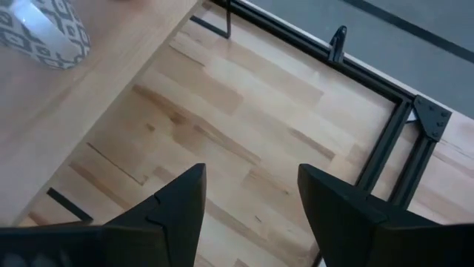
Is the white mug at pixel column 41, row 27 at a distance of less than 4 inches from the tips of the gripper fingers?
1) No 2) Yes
1
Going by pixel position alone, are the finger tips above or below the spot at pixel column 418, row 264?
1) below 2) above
2
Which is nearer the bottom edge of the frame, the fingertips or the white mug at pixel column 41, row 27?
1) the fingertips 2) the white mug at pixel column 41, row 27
1
